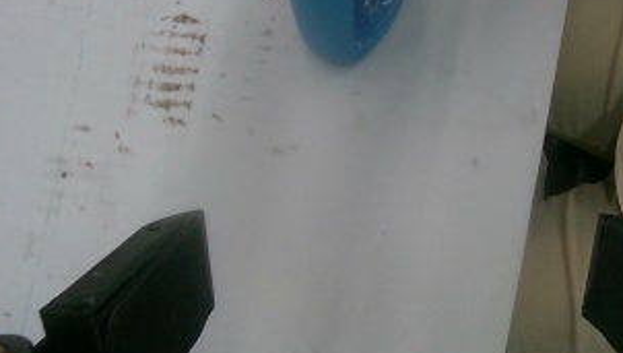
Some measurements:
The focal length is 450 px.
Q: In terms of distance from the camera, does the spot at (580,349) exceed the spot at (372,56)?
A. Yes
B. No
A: A
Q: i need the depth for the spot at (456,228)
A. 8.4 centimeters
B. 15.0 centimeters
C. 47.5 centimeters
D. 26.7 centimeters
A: D
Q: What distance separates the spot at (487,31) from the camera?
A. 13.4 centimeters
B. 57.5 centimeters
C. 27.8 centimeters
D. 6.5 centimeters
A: C
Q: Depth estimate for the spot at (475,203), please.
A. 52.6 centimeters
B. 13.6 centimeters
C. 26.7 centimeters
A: C
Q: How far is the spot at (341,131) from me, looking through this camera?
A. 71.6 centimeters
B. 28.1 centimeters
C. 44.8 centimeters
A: B
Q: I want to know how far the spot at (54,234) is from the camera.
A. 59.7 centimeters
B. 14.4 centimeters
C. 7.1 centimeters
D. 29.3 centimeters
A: D
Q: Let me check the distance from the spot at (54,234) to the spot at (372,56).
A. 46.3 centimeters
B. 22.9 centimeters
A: B
